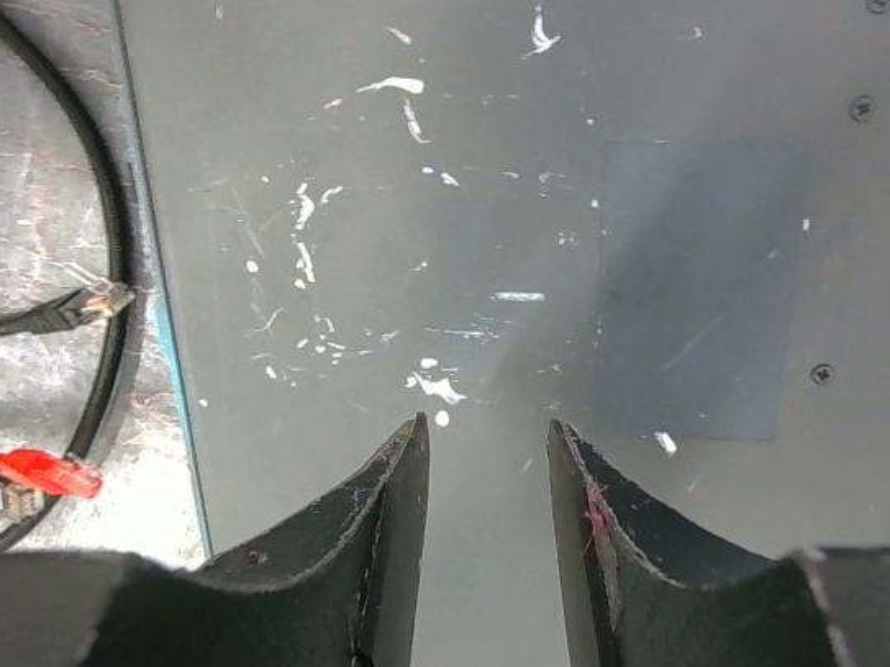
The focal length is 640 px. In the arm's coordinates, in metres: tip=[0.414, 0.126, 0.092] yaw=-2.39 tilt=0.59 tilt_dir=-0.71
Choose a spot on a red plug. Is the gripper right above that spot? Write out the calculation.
Red plug: pixel (31, 467)
Where the gripper would land: (498, 383)
Error right in the picture: about -0.151 m
Error up in the picture: about -0.033 m
Picture right, in the arm's axes = (cos(yaw), sin(yaw)) = (cos(-2.39), sin(-2.39)) = (-0.731, -0.683)
Picture up, in the arm's axes = (-sin(yaw), cos(yaw)) = (0.683, -0.731)
Move = error right * picture right + error up * picture up = -0.151 * (-0.731, -0.683) + (-0.033) * (0.683, -0.731) = (0.088, 0.127) m
Target = tip + move = (0.414, 0.126) + (0.088, 0.127) = (0.502, 0.253) m
Length of the move = sqrt(0.088^2 + 0.127^2) = 0.155 m
Lined up (within 0.02 m)? 0.155 >= 0.02, so no
